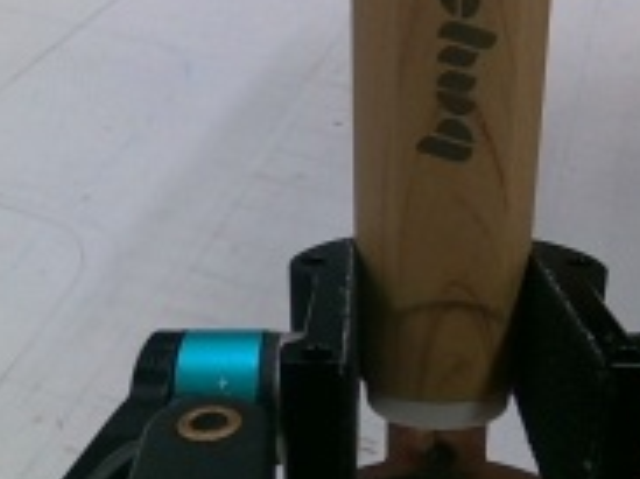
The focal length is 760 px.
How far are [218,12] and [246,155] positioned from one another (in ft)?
0.428

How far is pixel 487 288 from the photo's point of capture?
0.082 m

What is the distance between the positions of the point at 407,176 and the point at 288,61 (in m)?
0.318

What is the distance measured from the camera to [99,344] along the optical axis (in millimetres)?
249

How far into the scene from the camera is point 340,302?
0.079 m

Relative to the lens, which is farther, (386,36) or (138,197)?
(138,197)

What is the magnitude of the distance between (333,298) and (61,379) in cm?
18.2

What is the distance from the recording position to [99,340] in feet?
0.823

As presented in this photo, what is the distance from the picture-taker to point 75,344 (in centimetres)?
24.9

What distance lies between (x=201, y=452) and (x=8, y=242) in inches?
9.52

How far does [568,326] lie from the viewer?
0.075 metres

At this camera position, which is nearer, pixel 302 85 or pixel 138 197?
pixel 138 197

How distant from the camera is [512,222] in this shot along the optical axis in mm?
81

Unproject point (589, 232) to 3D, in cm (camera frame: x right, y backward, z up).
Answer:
(10.8, -29.8, 0.3)

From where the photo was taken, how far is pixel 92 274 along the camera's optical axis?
0.895ft

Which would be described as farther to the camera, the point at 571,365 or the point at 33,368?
the point at 33,368

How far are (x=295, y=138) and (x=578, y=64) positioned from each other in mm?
168

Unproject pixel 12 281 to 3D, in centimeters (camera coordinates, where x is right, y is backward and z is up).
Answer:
(-10.6, -26.9, -1.5)

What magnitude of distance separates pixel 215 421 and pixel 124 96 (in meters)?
0.309

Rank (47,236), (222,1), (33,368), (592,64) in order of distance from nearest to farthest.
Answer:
1. (33,368)
2. (47,236)
3. (592,64)
4. (222,1)

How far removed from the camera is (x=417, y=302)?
0.083 m

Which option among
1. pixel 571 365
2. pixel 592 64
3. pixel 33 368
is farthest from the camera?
pixel 592 64

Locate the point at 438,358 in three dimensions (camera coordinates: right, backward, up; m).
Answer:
(0.013, -0.084, -0.013)
